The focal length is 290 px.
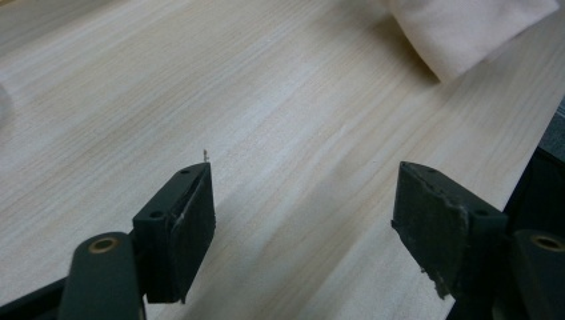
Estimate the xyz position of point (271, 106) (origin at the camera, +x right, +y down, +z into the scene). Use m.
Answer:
(-0.006, -0.026, 0.140)

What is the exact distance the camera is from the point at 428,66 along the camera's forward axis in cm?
16.3

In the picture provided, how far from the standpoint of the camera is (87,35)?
0.470 ft

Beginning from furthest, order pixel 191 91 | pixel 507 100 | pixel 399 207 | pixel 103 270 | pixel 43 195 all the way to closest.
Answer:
pixel 507 100 → pixel 191 91 → pixel 43 195 → pixel 399 207 → pixel 103 270

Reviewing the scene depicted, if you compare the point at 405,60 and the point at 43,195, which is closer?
the point at 43,195

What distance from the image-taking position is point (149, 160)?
122 millimetres

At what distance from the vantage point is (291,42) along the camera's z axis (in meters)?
0.157

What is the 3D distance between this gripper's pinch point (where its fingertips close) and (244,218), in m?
0.030

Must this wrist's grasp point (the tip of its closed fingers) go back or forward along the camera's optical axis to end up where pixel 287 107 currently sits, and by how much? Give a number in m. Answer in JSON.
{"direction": "forward", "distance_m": 0.027}

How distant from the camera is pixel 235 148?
129 mm

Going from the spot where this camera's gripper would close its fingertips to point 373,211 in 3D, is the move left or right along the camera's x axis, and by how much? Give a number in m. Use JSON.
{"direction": "right", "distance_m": 0.030}

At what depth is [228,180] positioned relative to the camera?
0.123m

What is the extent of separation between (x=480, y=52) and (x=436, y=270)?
125mm

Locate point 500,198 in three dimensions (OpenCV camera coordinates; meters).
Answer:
(0.103, 0.018, 0.136)

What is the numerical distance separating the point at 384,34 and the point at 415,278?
0.434ft

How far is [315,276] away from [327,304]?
0.011 m

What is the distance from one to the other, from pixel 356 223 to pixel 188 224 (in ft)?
0.247

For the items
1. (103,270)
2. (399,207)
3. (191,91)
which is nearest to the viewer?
(103,270)

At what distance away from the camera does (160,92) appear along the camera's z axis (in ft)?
0.445

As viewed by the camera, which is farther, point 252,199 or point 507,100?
point 507,100

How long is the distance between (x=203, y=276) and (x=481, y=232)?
9.0 cm

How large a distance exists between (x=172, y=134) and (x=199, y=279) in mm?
62

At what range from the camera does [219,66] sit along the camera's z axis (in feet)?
0.478

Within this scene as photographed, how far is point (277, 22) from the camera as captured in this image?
162mm

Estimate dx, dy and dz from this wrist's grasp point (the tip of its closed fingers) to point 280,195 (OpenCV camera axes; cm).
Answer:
(-1.1, 0.8, 1.0)

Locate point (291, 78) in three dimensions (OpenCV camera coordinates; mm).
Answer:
(4, -42, 148)
